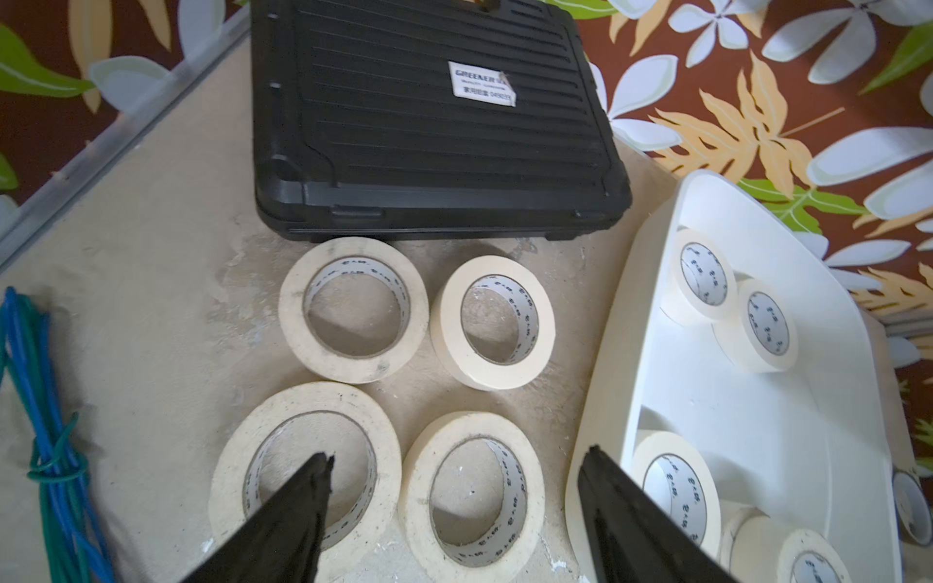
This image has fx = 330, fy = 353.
**Question:** Suppose a sound pulse were emitted from the camera. Which would it hit later, the art tape roll at 490,559 or the masking tape roll at 695,306?
**Answer:** the masking tape roll

**Question:** From the camera's view, which way would the masking tape roll at 695,306 have to be slid to move it toward the gripper, left or right?
**Answer:** left

**Question:** Which way, left or right in the camera's view, would the art tape roll at 490,559 move if kicked on the side turned toward the masking tape roll at 695,306?
**Answer:** left

**Question:** In the OpenGL convention, where the camera looks down the negative z axis, which object has the more negative z value, the masking tape roll at 695,306 or the art tape roll at 490,559?
**Answer:** the masking tape roll

**Question:** Trimming the picture strip by strip from its bottom, does the masking tape roll at 695,306 survive longer than the art tape roll at 490,559?
**Answer:** yes

